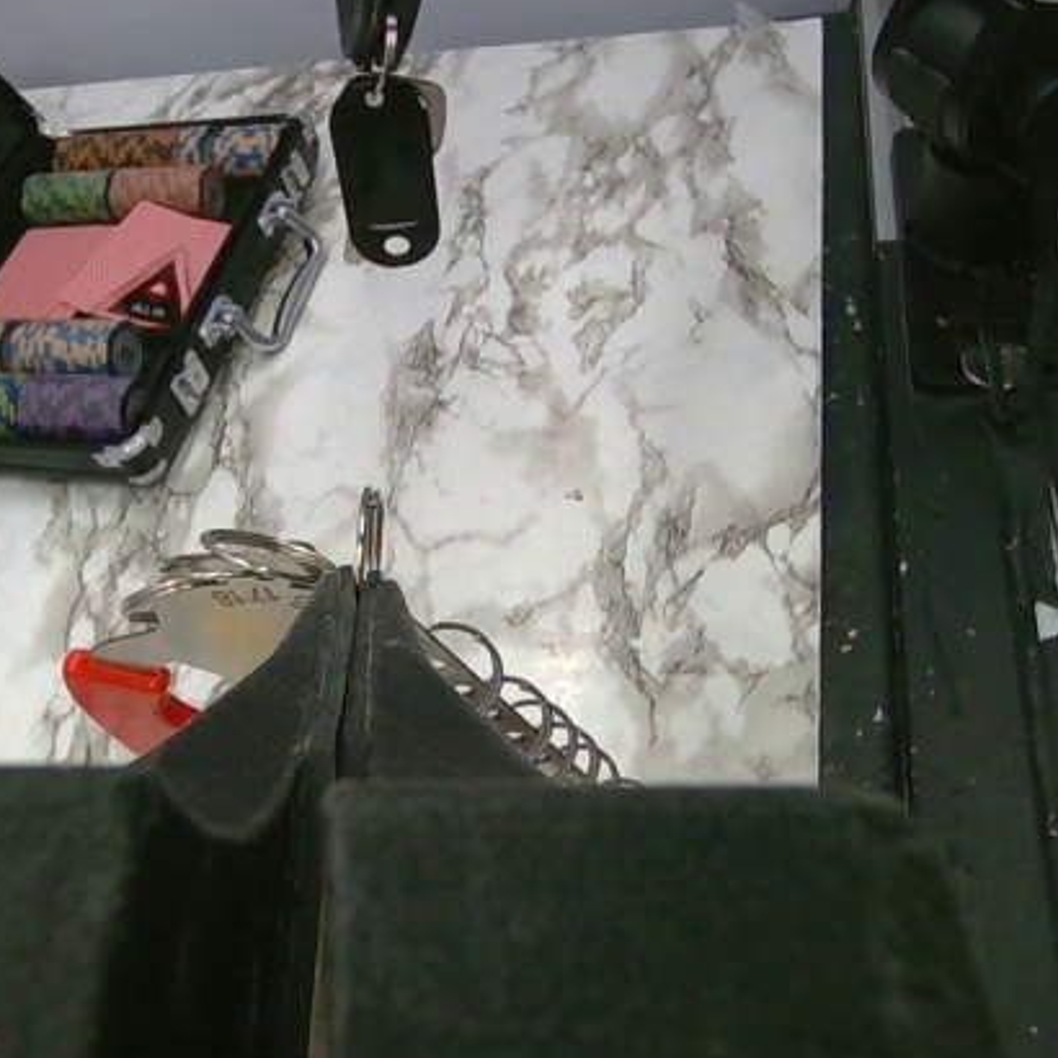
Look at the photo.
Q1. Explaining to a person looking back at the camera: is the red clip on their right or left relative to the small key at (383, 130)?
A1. right

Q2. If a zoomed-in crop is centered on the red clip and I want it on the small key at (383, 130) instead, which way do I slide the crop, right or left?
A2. right

